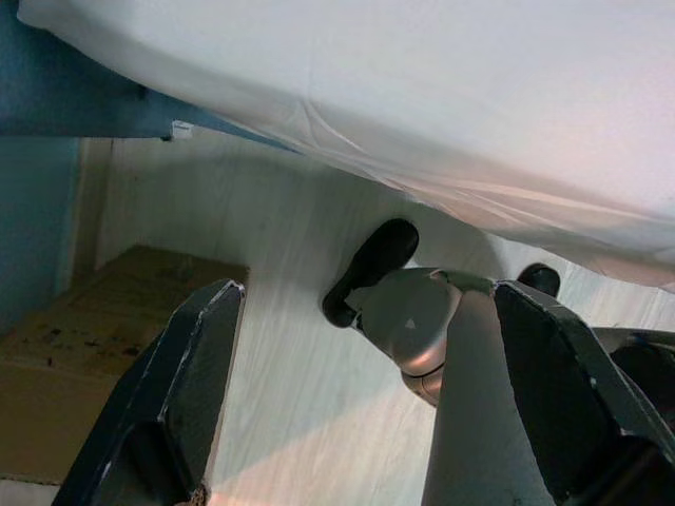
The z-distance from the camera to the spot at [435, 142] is 0.196 meters.
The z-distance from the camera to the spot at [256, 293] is 0.669 meters.
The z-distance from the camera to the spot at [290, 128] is 0.221 meters.
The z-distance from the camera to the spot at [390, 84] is 0.190 meters.
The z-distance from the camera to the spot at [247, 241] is 0.652 meters.
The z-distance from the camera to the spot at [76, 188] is 0.613 meters.
